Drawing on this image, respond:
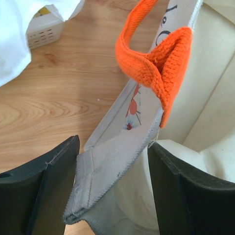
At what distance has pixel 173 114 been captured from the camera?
1.031 feet

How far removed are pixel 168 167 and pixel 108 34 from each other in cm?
28.1

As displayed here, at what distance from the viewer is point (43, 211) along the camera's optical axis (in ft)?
0.250

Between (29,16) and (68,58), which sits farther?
(68,58)

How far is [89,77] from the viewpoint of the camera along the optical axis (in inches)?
11.94

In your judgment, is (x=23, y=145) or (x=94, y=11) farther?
(x=94, y=11)

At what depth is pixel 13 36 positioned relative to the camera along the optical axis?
0.186m

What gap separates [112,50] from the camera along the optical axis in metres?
0.315

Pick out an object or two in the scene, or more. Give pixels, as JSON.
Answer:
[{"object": "orange handle", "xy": [160, 59]}, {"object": "small white crate", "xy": [44, 30]}]

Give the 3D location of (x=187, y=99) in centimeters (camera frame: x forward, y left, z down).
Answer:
(32.0, -11.7, -3.1)

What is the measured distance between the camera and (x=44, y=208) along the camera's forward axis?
0.254ft

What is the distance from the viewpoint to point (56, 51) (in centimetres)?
30.1

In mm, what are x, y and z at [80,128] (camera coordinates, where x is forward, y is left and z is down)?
(290, 56, 18)

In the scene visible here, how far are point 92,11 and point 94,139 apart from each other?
0.214 m

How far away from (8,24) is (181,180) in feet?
0.680

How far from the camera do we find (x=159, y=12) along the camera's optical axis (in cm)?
33.8

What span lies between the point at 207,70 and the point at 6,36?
11.94 inches

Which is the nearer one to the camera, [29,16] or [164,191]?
[164,191]
